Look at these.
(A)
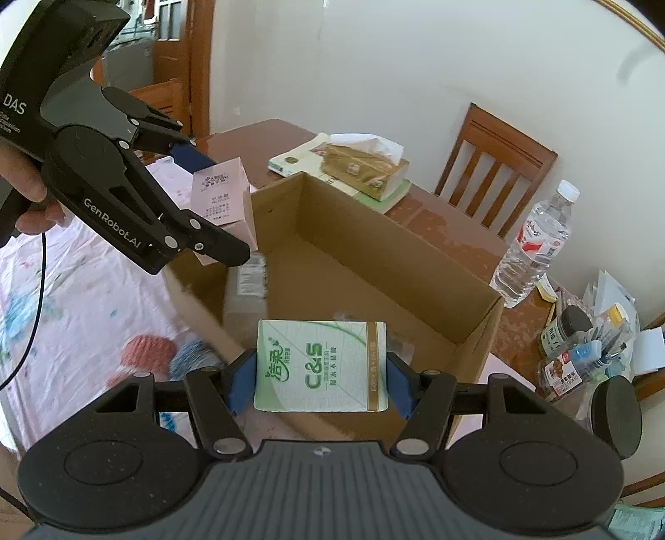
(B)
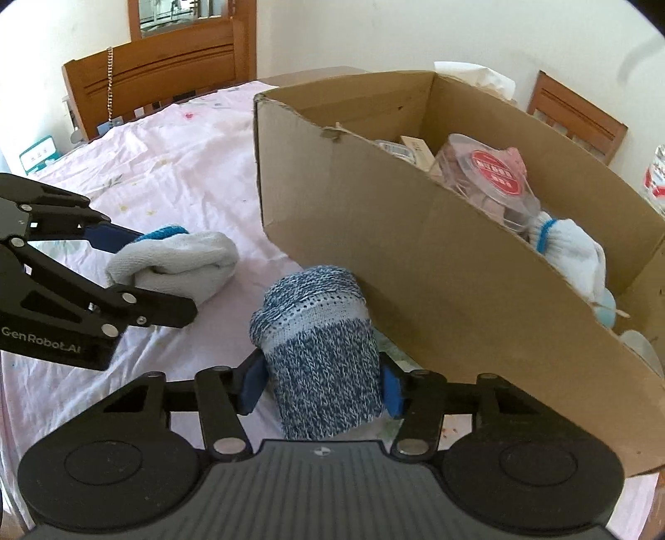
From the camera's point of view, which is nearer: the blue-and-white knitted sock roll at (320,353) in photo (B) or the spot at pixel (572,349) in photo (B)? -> The spot at pixel (572,349) in photo (B)
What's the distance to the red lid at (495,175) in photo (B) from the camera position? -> 17.0 cm
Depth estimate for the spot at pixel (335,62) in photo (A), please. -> 119.7 cm
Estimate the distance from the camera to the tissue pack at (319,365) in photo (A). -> 13.2 cm
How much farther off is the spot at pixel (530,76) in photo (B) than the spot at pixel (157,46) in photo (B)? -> 33.8 cm
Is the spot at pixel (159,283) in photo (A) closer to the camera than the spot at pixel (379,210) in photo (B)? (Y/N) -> N
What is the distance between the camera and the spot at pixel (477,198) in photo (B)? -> 16.6 cm
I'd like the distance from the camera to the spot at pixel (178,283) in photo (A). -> 23.6 cm
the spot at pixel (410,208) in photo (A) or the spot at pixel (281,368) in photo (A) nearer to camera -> The spot at pixel (281,368) in photo (A)
